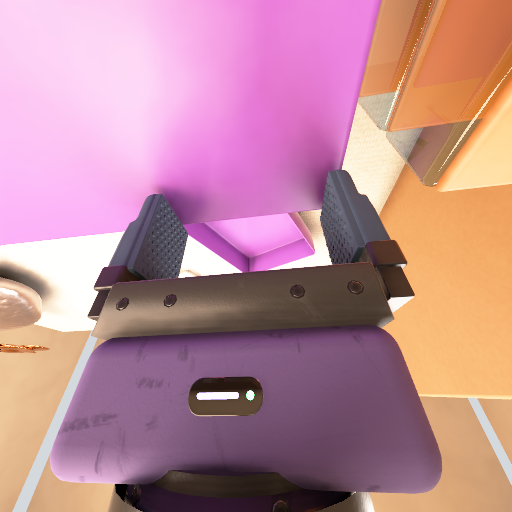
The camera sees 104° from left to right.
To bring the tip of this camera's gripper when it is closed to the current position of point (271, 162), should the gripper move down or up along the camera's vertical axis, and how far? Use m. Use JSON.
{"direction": "up", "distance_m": 0.020}

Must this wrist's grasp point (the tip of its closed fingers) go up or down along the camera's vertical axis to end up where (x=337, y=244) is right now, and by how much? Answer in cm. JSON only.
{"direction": "down", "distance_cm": 2.5}

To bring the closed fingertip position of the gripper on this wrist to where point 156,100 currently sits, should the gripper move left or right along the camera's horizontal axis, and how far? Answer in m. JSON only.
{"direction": "left", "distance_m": 0.037}

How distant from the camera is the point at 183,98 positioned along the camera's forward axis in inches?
3.33

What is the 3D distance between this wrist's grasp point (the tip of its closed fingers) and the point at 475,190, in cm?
32.8

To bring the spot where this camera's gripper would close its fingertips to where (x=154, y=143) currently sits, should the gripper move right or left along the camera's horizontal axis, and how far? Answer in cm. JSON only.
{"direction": "left", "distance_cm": 4.6}

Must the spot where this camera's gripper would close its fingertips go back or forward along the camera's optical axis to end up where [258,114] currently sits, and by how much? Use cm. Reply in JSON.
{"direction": "back", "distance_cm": 3.7}

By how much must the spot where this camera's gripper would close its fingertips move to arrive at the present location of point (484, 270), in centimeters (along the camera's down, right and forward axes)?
(5.0, 30.4, 13.1)

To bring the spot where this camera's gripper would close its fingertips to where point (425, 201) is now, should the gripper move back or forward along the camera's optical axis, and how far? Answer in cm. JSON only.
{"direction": "forward", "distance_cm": 22.0}

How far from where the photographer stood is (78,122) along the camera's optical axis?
0.092m

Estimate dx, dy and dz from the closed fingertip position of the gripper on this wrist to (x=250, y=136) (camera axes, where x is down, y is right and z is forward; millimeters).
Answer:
(-28, 3, -30)

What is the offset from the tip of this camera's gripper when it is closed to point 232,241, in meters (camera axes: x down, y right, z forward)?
(-0.011, -0.063, 0.453)

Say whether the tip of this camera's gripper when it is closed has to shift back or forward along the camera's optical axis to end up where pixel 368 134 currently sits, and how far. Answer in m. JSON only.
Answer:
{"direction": "forward", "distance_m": 0.218}

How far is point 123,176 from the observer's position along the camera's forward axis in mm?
115

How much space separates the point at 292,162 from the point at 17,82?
4.76 inches

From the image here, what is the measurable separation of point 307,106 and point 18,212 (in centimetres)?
19.5

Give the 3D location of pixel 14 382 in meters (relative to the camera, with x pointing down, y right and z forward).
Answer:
(1.274, -2.431, 1.995)

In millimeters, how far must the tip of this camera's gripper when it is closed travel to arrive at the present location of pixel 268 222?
396

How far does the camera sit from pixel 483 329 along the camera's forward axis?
26.7 cm

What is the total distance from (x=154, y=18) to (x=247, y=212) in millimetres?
92
